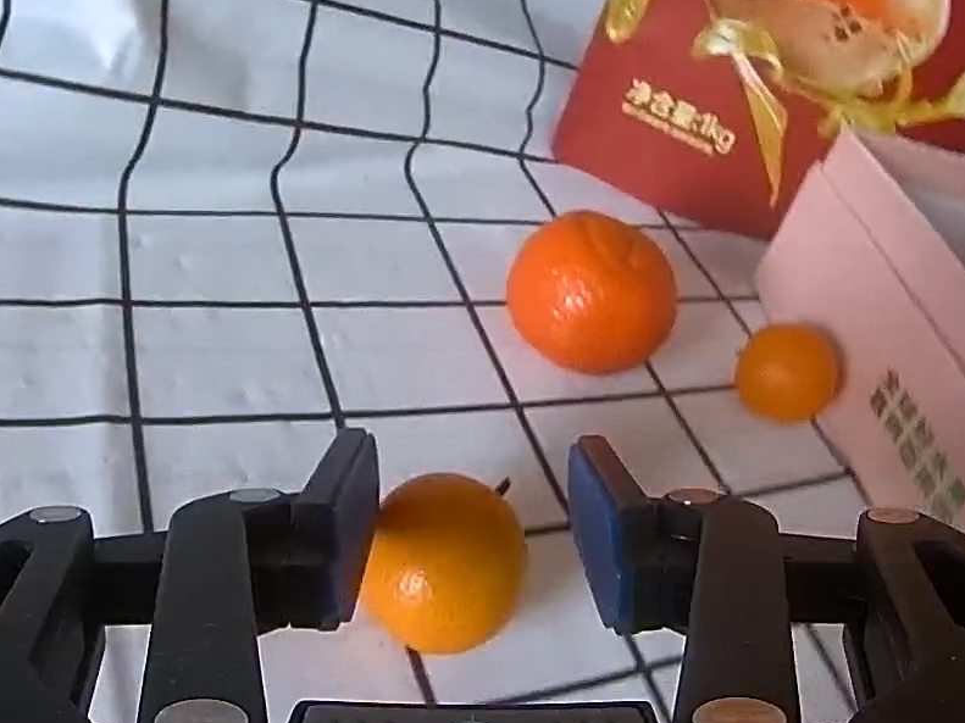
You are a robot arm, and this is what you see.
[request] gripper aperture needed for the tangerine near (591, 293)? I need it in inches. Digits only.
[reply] 2
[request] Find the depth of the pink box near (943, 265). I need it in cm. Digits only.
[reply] 22
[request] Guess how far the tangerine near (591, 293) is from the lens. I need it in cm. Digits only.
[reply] 23
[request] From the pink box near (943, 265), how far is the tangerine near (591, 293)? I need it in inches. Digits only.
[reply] 4
